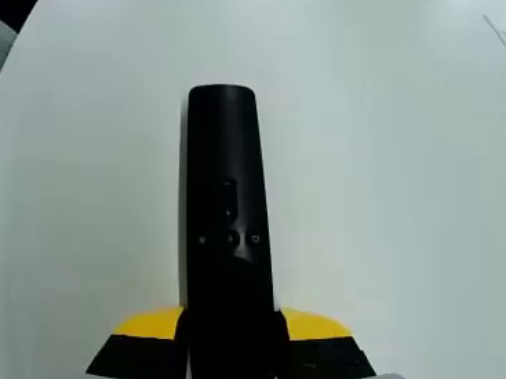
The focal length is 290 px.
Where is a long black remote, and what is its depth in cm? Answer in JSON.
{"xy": [229, 302], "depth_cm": 11.1}
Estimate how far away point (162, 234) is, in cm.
13.5
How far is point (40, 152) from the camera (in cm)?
15.2
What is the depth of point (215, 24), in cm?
19.1
